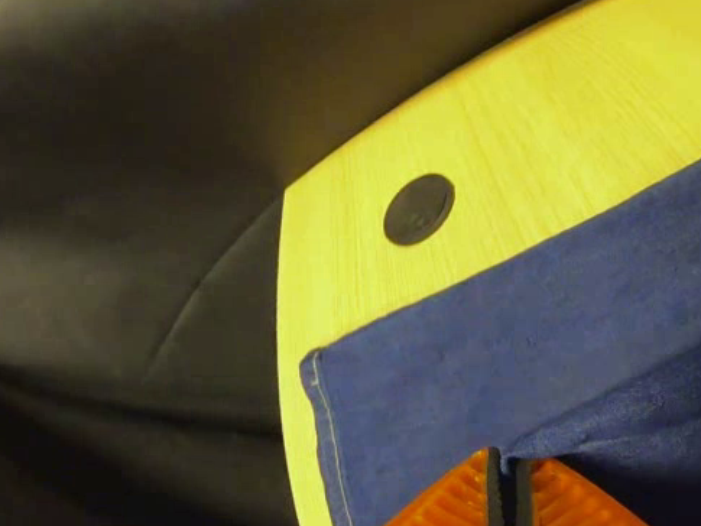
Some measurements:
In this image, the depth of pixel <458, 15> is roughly 0.288 meters.
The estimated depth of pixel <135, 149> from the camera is 0.346 meters.
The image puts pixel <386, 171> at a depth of 0.341 meters.
